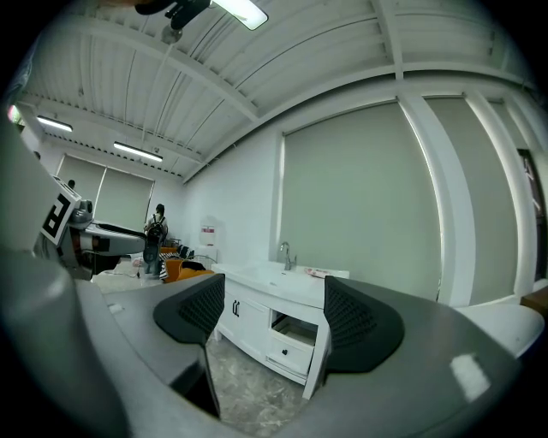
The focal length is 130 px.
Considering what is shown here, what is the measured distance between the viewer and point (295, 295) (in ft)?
1.85

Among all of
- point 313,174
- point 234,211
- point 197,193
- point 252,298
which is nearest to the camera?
point 252,298

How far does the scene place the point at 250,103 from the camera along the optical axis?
1470mm

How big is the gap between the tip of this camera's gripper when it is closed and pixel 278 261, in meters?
1.37

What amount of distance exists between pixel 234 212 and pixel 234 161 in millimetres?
988

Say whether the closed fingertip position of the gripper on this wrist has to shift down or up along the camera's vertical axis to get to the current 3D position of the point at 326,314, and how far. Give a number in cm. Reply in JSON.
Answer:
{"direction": "down", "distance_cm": 2.2}

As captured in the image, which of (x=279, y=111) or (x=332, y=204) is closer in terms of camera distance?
(x=332, y=204)

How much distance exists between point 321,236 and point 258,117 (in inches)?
69.63

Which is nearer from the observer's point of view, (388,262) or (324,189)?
(388,262)

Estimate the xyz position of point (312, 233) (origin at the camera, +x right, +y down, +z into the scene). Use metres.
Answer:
(0.380, 0.194, 1.220)

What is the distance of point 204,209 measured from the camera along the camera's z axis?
2.57m

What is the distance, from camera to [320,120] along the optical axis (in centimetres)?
140.6

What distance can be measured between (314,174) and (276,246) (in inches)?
35.17

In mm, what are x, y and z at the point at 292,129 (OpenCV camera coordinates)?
(265, -1197, 1655)

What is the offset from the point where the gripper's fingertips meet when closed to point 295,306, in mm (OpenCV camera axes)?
(117, 414, 452)

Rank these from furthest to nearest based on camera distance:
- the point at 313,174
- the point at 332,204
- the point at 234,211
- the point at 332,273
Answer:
the point at 234,211
the point at 313,174
the point at 332,204
the point at 332,273

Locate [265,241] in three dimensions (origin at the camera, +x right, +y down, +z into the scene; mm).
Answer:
(-94, 304, 1355)

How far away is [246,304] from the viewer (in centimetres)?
74.4

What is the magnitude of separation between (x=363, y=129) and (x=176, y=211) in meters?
5.22

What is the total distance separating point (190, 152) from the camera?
2596 millimetres

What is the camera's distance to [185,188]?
13.680ft

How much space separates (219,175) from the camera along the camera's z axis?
2409 mm

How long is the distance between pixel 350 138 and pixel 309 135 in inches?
20.90

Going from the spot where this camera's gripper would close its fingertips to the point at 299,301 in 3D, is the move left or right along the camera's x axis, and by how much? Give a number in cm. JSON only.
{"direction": "right", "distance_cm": 12.9}

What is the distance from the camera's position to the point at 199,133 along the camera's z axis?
2102 millimetres

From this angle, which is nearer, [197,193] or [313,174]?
[313,174]

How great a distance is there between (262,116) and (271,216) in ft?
4.58
